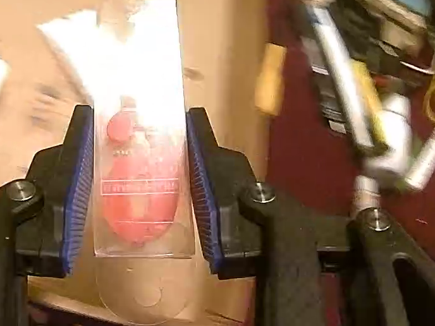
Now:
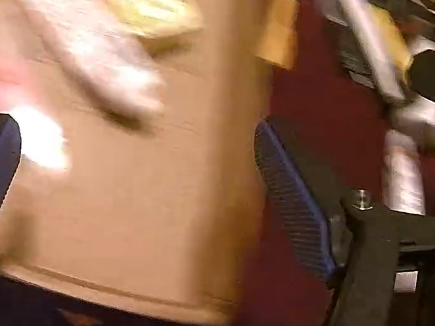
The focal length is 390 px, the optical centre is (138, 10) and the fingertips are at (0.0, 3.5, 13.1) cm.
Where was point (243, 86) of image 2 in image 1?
[245, 131]
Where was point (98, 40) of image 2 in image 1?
[120, 84]
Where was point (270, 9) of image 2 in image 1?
[266, 57]
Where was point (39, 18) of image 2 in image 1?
[64, 57]
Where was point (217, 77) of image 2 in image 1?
[218, 121]
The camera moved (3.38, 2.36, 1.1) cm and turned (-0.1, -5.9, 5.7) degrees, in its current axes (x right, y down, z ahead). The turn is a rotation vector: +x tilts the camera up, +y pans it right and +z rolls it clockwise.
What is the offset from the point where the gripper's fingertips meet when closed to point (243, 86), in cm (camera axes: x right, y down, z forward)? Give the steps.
Same point in image 1: (245, 131)
Lens distortion: too large to triangulate
Estimated depth ≈ 18.4 cm
Right of the camera ≈ 5.1 cm
Down from the camera ≈ 3.7 cm
Offset = (right, down, depth) − fingertips = (5.1, 3.7, 18.4) − (0.0, 3.5, 13.1) = (5.1, 0.2, 5.3) cm
Would the fingertips close on that exact spot? no
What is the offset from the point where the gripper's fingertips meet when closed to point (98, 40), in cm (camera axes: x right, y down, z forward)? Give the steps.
Same point in image 1: (120, 84)
Lens distortion: small
Without the rotation = (120, 84) rotated by (0.1, 5.9, -5.7) degrees = (168, 83)
Parallax in x = 168 − 98 = 70 px
Pixels from centre = 168 − 138 = 30 px
Depth = (focal length × move right − pixels from centre × move ahead) / parallax = (390 × 3.38 − 30 × 1.1) / 70 = (1318.2 − 33) / 70 = 1285.2 / 70 = 18.4 cm
Right of the camera = (x − centre x) × depth / focal length = (98 − 138) × 18.4 / 390 = -1.9 cm
Down from the camera = (y − centre y) × depth / focal length = (40 − 10) × 18.4 / 390 = 1.4 cm
Offset = (right, down, depth) − fingertips = (-1.9, 1.4, 18.4) − (0.0, 3.5, 13.1) = (-1.9, -2.1, 5.3) cm
Would the fingertips close on that exact spot? no
